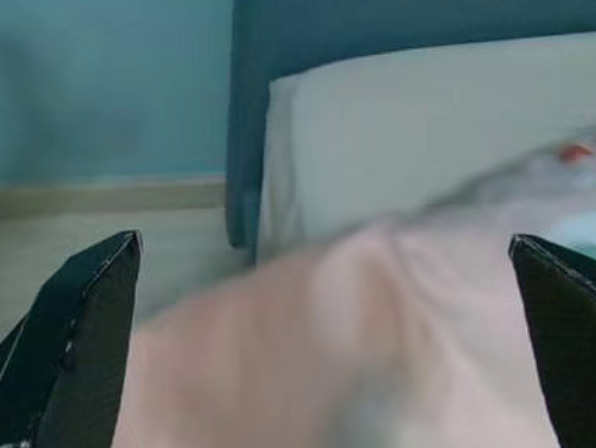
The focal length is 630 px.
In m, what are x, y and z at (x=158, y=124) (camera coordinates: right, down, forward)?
(-0.185, -0.133, 0.818)

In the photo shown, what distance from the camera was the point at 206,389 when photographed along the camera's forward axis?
11.75 inches

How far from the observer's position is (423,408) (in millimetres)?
256

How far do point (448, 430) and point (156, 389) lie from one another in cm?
14.0

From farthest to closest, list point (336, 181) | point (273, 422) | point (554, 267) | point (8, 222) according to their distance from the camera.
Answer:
point (8, 222), point (336, 181), point (273, 422), point (554, 267)

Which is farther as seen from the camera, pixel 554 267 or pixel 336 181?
pixel 336 181

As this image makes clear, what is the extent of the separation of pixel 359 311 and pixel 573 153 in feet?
0.55

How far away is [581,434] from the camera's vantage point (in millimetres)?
94

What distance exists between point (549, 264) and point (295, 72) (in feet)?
1.80

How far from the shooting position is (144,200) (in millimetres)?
939

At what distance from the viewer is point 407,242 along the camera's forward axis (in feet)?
1.05

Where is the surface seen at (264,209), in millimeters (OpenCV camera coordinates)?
(-30, -14, 561)

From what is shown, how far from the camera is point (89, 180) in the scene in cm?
88.4

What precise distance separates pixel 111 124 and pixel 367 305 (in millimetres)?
603

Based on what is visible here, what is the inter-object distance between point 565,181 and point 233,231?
2.059 feet

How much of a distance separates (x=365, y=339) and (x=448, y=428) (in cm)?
5.3

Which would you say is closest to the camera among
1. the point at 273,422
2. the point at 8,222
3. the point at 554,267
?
the point at 554,267

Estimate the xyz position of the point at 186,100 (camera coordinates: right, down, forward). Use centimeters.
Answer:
(-14.4, -16.0, 79.6)

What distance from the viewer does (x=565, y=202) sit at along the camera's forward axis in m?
0.33

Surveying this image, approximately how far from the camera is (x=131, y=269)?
4.33 inches

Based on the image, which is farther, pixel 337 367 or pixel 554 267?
pixel 337 367

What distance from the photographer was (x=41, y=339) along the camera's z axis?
0.08 metres

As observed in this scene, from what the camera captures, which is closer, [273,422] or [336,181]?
[273,422]
